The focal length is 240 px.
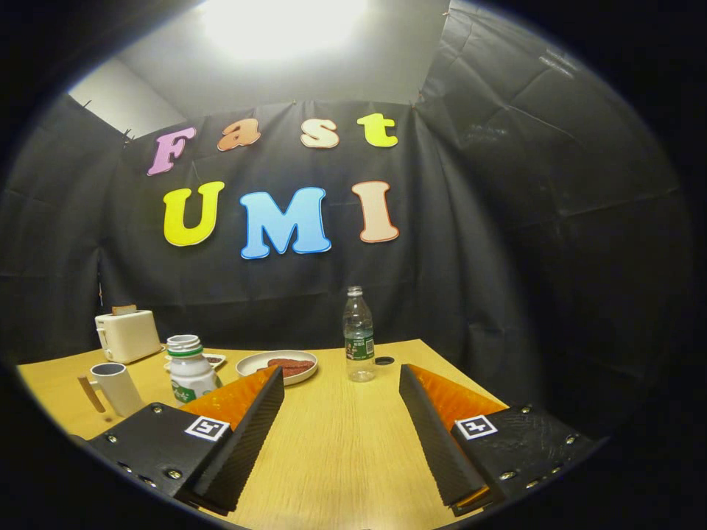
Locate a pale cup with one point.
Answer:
[115, 388]

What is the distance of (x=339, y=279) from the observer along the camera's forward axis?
978 mm

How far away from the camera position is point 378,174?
3.489 feet

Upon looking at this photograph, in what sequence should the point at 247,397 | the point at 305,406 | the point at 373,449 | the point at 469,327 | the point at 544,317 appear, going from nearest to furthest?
the point at 247,397 < the point at 373,449 < the point at 305,406 < the point at 544,317 < the point at 469,327

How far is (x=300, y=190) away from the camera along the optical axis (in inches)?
39.44

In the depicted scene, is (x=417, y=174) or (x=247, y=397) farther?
(x=417, y=174)

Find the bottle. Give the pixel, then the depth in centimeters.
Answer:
[359, 335], 46.9 centimeters

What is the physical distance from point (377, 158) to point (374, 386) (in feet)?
3.593

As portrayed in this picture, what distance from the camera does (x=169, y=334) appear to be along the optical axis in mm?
861

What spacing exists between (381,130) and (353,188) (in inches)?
18.75

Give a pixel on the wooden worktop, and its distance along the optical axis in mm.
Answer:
(339, 442), 243 mm

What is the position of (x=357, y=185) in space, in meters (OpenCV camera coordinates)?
(0.020, -0.410, 1.037)

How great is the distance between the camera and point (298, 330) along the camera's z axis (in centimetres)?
93.3

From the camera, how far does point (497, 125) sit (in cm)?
63.6

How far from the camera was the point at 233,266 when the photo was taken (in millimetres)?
929

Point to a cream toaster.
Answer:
[126,335]

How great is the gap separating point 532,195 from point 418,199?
0.547 metres

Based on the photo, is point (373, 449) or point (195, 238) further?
point (195, 238)

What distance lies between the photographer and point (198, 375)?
0.576ft

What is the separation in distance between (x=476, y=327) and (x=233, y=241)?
3.495ft

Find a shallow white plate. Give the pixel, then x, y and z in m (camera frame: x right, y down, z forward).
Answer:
[262, 359], at (-0.252, 0.300, 0.589)

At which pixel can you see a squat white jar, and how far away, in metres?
(190,369), 0.175 metres

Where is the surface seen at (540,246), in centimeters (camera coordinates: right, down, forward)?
(58.1, -7.4, 58.1)
